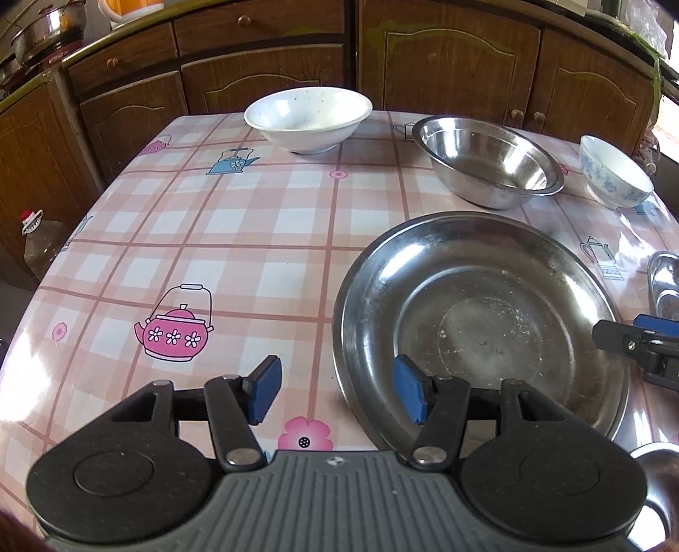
[INFO] depth to the spot at pixel (313, 297): 231 mm
[INFO] lens-to-spot at pixel (241, 421) distance: 73 mm
[INFO] depth of the spot at pixel (528, 136): 415 mm
[INFO] the spot at pixel (101, 254) depth value: 259 mm
